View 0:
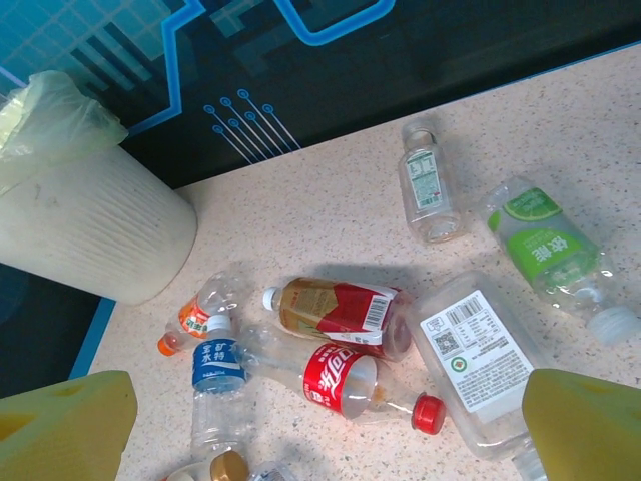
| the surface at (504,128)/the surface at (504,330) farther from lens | The surface at (504,128) |
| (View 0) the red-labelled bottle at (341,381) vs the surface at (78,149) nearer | The red-labelled bottle at (341,381) |
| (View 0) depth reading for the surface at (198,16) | 495 millimetres |
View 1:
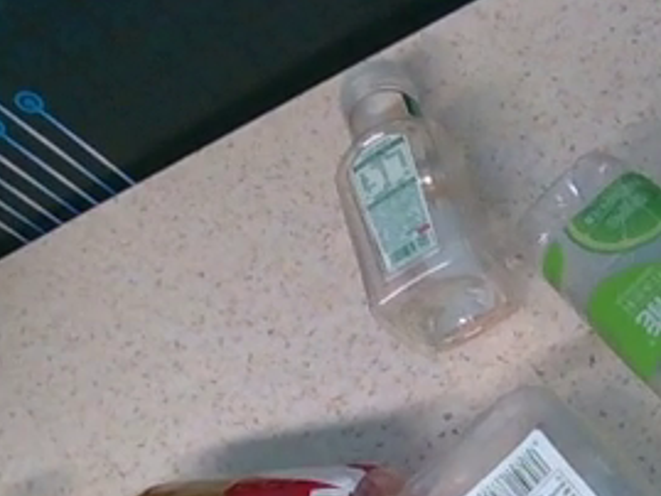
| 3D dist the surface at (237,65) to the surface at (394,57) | 103 millimetres |
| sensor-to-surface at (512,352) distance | 435 millimetres |
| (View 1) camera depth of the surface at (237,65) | 627 millimetres |
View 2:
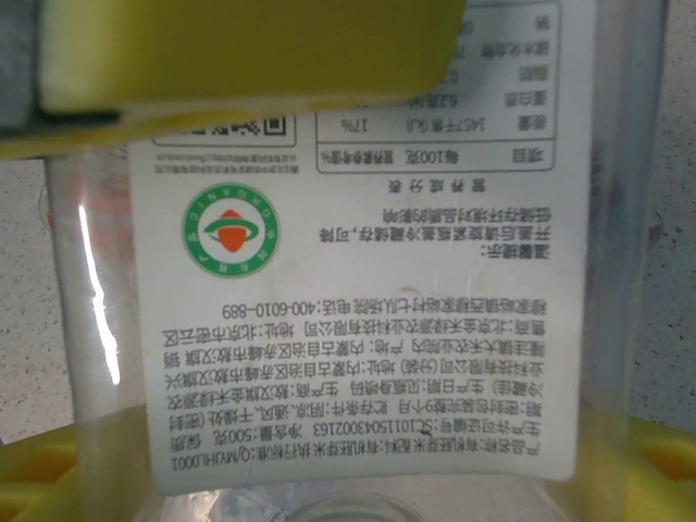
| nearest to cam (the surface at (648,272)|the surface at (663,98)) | The surface at (648,272) |
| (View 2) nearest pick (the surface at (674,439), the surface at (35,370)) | The surface at (674,439) |
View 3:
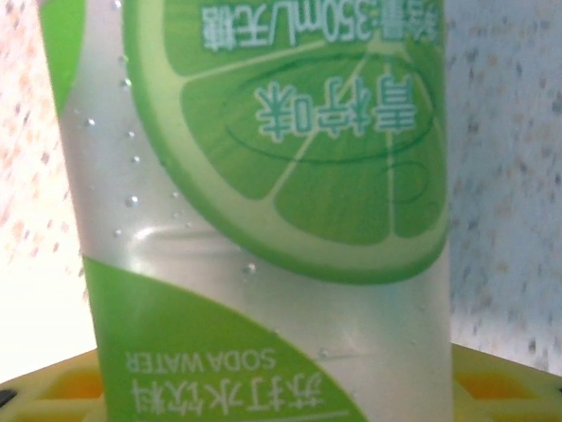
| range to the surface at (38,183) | 107 millimetres |
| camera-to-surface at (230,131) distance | 46 millimetres |
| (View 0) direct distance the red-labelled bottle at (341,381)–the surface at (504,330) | 147 millimetres |
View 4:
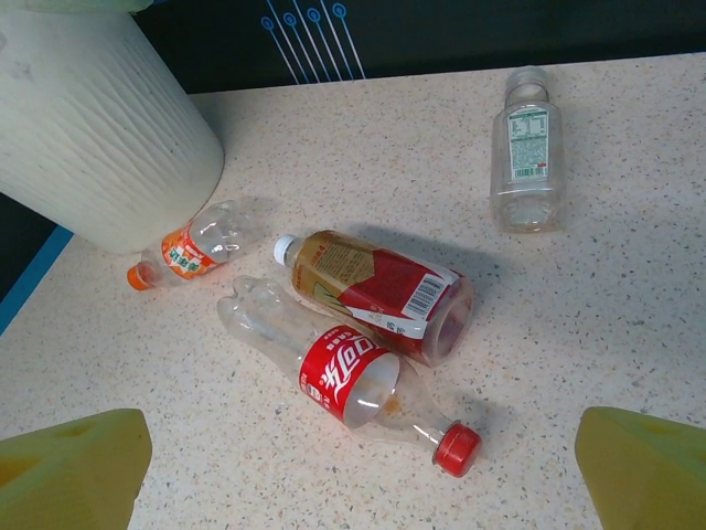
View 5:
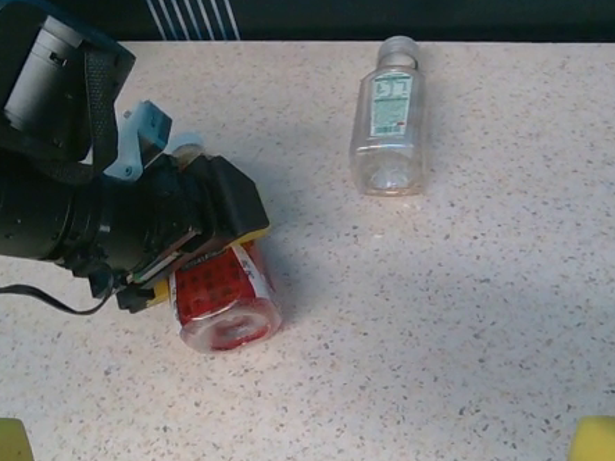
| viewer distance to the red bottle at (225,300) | 343 millimetres |
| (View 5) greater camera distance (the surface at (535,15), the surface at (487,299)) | The surface at (535,15) |
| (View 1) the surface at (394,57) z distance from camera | 589 millimetres |
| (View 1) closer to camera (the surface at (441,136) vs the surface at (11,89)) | The surface at (441,136) |
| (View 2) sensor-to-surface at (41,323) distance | 342 millimetres |
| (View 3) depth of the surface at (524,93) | 98 millimetres |
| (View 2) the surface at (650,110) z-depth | 307 millimetres |
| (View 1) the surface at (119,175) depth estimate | 700 millimetres |
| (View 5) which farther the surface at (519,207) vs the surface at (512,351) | The surface at (519,207) |
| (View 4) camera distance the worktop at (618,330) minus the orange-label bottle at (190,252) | -138 millimetres |
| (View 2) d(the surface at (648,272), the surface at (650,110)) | 126 millimetres |
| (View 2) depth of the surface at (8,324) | 348 millimetres |
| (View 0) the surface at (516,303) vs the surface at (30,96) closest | The surface at (516,303) |
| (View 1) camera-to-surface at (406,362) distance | 468 millimetres |
